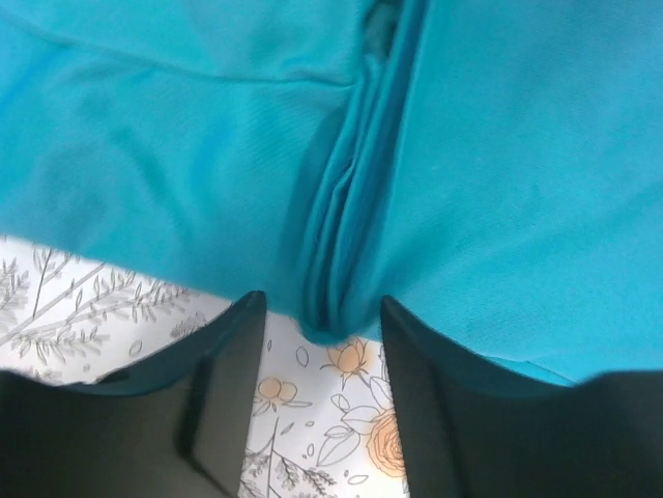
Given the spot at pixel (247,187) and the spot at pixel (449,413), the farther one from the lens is the spot at pixel (247,187).
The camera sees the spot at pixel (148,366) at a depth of 8.0 cm.
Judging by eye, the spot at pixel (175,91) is 14.0 cm from the camera.
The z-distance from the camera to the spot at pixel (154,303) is 17.3 cm.
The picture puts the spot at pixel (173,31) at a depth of 13.2 cm.
